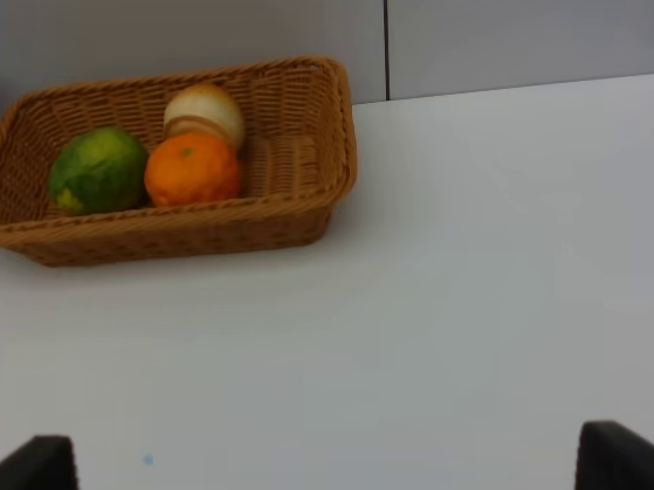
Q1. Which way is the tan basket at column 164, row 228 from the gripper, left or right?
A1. Left

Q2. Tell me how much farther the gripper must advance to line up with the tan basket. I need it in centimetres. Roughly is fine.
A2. Around 37 centimeters

